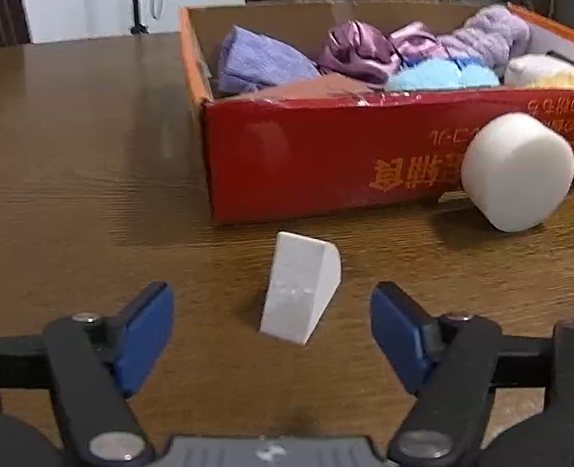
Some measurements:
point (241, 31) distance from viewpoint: 39 centimetres.
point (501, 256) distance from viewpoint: 26 centimetres.
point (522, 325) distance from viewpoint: 22 centimetres.
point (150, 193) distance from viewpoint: 30 centimetres.
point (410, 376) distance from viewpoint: 10 centimetres.
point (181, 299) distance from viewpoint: 23 centimetres.
